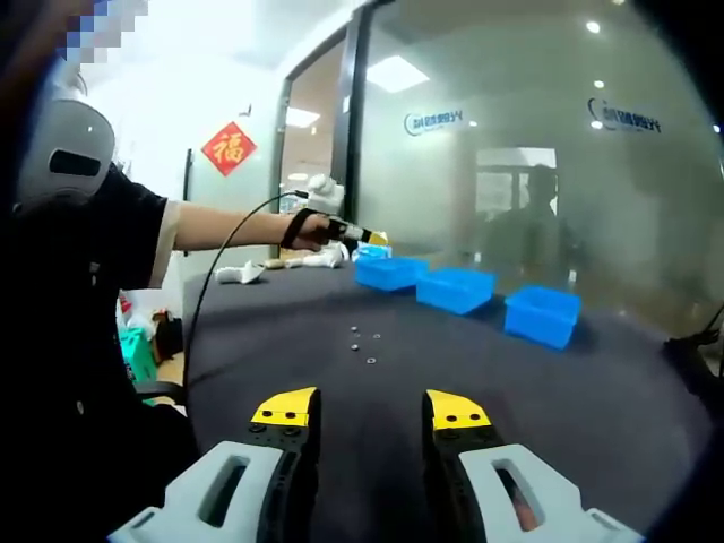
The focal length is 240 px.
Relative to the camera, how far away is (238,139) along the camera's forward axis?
4.498 feet

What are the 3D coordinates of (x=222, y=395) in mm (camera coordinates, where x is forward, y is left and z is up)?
(172, 141, -109)

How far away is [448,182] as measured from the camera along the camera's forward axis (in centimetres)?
68.7

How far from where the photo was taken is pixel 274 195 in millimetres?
1673

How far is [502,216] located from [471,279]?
225mm

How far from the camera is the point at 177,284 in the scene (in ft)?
4.418

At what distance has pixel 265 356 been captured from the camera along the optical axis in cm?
24.9

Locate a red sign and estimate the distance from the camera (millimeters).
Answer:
(230, 148), 1357 millimeters

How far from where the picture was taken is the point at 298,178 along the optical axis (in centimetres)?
170.2

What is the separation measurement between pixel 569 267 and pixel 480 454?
62.0 cm

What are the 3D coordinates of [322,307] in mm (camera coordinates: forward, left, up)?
(422, 90, -51)

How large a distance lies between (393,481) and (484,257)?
25.42 inches

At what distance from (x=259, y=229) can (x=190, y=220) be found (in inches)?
5.20

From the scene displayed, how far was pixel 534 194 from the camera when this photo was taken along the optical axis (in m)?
0.499

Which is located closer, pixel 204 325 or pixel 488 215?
pixel 204 325

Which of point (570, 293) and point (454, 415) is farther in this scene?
point (570, 293)

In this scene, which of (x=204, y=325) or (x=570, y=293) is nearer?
(x=204, y=325)

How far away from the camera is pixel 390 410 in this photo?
18.2 centimetres
